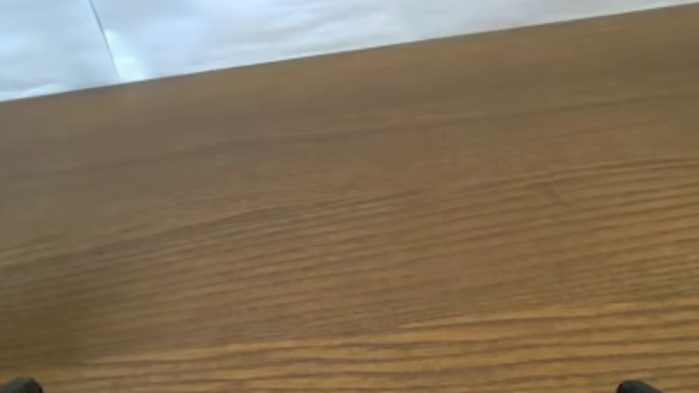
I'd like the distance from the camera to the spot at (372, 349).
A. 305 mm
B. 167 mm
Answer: A
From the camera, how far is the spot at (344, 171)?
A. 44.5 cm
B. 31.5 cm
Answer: A
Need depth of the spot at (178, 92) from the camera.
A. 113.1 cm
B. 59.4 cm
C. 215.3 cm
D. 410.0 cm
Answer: B
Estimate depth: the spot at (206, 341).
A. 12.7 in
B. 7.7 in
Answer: A
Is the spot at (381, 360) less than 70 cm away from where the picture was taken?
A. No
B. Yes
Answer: B
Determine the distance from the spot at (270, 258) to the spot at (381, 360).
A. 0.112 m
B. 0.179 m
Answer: A
